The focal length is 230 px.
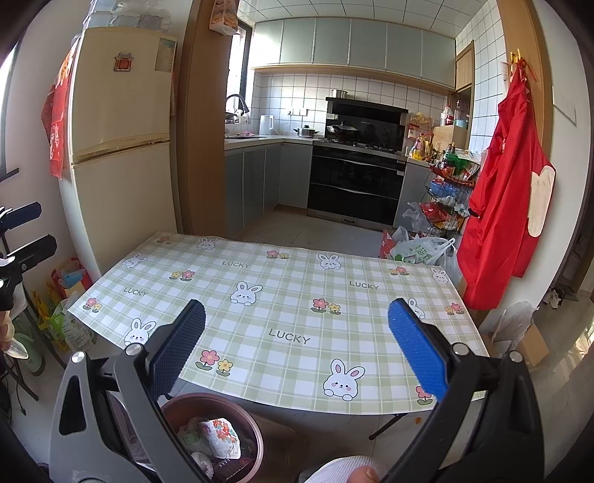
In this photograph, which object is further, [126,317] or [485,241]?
[485,241]

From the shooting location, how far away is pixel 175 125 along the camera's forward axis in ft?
2.764

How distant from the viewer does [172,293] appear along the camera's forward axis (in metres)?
0.570

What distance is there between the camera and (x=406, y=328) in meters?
0.088

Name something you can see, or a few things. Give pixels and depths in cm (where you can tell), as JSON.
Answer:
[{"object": "round brown bin", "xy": [256, 438]}, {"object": "table", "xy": [297, 297], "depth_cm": 61.9}]

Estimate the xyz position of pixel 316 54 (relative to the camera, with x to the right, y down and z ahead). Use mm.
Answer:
(206, -1964, 1864)

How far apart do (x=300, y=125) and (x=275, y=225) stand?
1369 mm

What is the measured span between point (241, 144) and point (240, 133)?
3.745 ft

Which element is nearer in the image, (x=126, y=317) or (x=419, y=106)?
(x=126, y=317)

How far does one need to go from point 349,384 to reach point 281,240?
5.203 feet

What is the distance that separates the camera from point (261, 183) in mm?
1987

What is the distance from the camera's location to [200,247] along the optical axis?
0.804 meters

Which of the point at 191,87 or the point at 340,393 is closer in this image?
the point at 340,393

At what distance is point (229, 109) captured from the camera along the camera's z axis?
2018 mm

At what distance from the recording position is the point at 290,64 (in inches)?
78.59

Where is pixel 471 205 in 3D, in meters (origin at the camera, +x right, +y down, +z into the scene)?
(0.763, -0.142, 0.782)

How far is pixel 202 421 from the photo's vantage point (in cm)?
42.3

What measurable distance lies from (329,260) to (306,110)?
2.356 m
